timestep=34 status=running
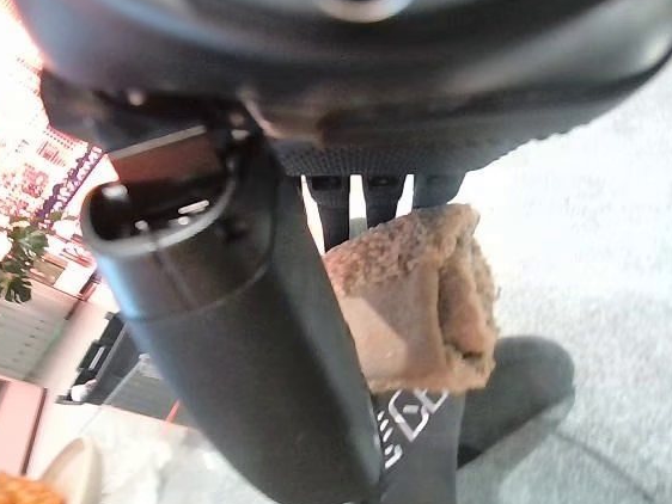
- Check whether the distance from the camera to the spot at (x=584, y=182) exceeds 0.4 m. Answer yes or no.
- Yes.
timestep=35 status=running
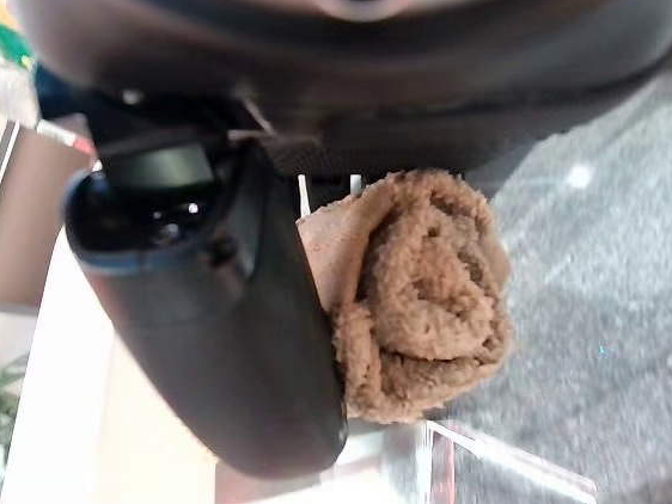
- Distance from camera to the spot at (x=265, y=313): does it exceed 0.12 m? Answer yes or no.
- No.
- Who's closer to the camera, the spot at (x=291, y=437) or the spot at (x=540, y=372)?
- When the spot at (x=291, y=437) and the spot at (x=540, y=372) are compared by distance to the camera, the closer is the spot at (x=291, y=437).
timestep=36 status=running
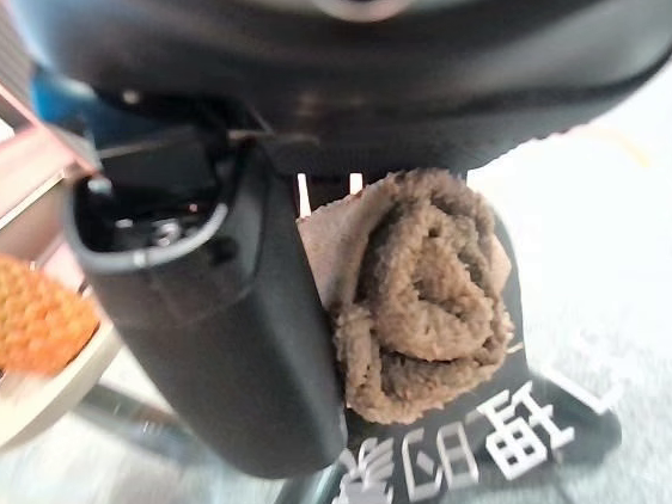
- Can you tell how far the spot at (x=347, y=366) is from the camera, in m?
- The spot at (x=347, y=366) has a depth from the camera of 0.081 m.
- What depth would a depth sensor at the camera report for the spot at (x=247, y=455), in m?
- The camera is separated from the spot at (x=247, y=455) by 0.082 m.
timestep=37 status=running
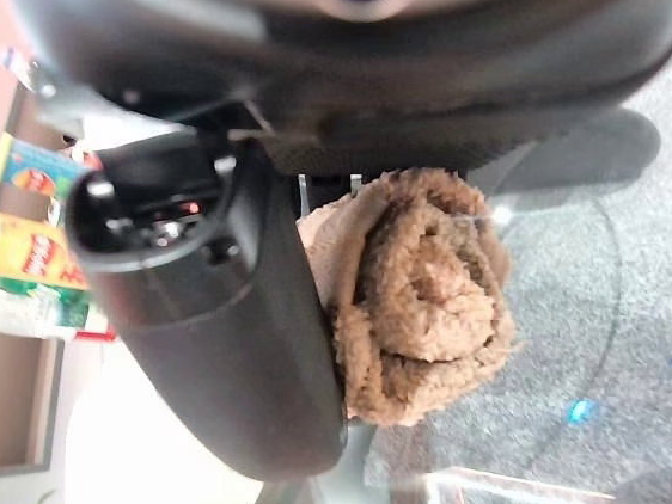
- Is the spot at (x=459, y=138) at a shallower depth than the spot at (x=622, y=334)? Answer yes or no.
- Yes.
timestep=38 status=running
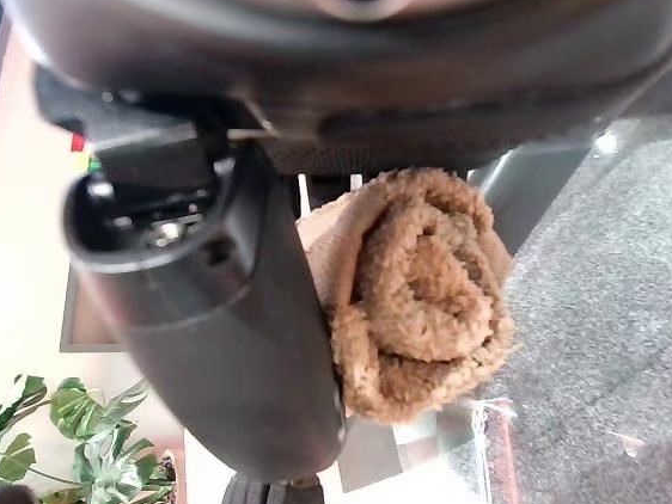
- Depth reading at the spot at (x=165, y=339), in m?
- From the lens, the spot at (x=165, y=339) is about 0.062 m away.
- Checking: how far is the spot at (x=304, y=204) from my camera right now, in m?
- In this image, the depth of the spot at (x=304, y=204) is roughly 0.109 m.
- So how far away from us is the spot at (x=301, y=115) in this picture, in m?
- In this image, the depth of the spot at (x=301, y=115) is roughly 0.063 m.
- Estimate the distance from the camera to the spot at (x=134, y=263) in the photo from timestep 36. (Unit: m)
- The spot at (x=134, y=263) in the photo from timestep 36 appears at a camera distance of 0.053 m.
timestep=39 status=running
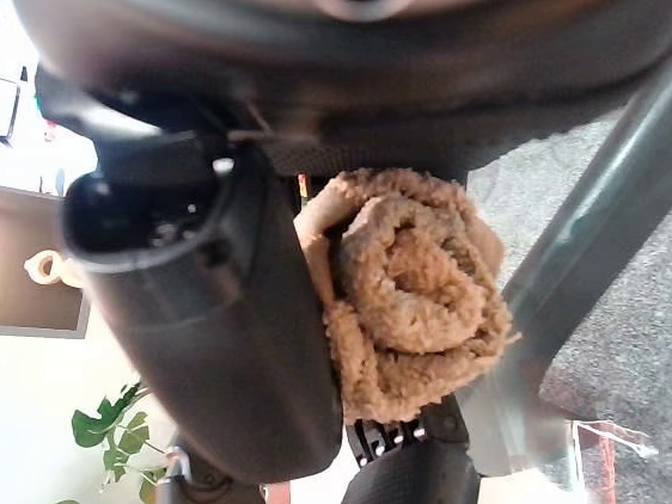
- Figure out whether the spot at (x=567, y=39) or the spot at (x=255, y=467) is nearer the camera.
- The spot at (x=255, y=467) and the spot at (x=567, y=39) differ in depth, and the closer of them is the spot at (x=567, y=39).
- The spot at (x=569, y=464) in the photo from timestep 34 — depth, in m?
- The scene depth at the spot at (x=569, y=464) in the photo from timestep 34 is 0.379 m.
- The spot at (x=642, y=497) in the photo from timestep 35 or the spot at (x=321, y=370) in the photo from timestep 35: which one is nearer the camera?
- Of the spot at (x=321, y=370) in the photo from timestep 35 and the spot at (x=642, y=497) in the photo from timestep 35, the one nearer the lens is the spot at (x=321, y=370) in the photo from timestep 35.
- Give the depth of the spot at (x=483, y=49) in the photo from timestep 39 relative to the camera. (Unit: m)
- Looking through the camera, the spot at (x=483, y=49) in the photo from timestep 39 is about 0.051 m away.
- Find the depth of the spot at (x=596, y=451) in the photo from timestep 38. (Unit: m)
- From where the picture was taken, the spot at (x=596, y=451) in the photo from timestep 38 is about 0.476 m away.
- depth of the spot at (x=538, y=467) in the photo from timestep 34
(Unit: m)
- The spot at (x=538, y=467) in the photo from timestep 34 lies at roughly 0.395 m from the camera.
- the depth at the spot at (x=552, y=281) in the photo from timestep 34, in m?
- The spot at (x=552, y=281) in the photo from timestep 34 has a depth from the camera of 0.500 m.
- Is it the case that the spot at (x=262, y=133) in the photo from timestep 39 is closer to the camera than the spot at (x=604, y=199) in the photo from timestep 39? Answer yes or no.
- Yes.
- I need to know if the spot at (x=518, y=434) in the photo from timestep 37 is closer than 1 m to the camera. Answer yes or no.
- Yes.
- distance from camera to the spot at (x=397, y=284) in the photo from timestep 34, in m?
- By my estimate, the spot at (x=397, y=284) in the photo from timestep 34 is 0.126 m from the camera.
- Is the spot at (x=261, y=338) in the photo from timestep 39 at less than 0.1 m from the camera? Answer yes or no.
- Yes.
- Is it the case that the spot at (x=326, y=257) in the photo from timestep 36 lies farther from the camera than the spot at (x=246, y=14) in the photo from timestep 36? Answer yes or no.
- Yes.
